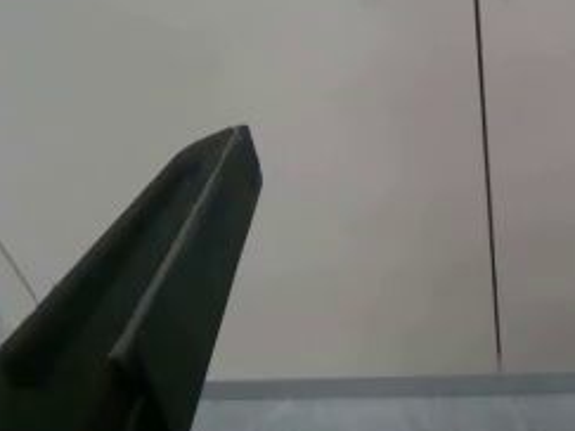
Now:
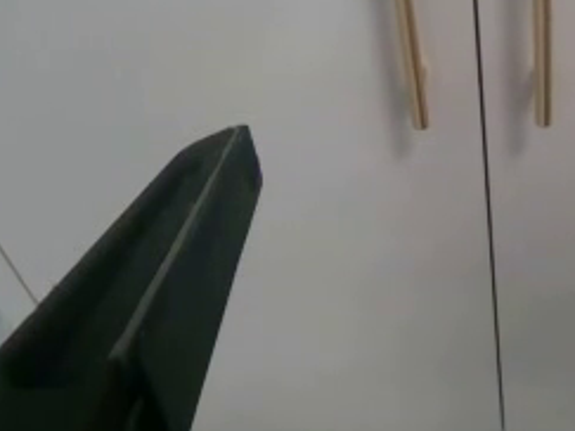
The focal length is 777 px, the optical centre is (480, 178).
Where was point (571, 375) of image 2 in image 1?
out of view
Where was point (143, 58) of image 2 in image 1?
out of view
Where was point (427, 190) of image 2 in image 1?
[407, 34]
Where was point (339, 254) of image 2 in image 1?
[307, 122]
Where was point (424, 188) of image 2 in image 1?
[404, 30]
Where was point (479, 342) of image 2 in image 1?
[470, 240]
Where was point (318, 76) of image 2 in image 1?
out of view
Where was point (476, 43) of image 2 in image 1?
out of view
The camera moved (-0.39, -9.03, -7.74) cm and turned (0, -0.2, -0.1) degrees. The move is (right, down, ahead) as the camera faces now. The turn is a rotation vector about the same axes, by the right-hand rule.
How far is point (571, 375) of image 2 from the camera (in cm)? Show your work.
In image 1: out of view, so can't triangulate
Depth by eye ≈ 67.2 cm
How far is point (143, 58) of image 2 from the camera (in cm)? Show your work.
In image 1: out of view, so can't triangulate
Depth by eye ≈ 44.8 cm
